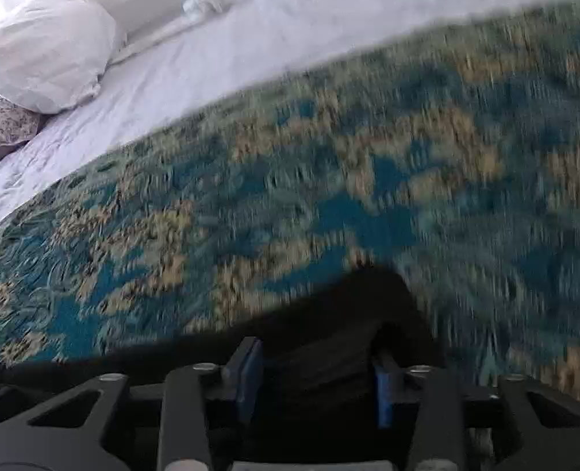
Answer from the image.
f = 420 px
Along the camera's viewing axis, the point at (233, 206) is 33.0 cm out.
The point at (395, 266) is at a depth of 23.0 cm.
Of the point at (219, 228) and the point at (33, 224), the one sitting further away is the point at (33, 224).
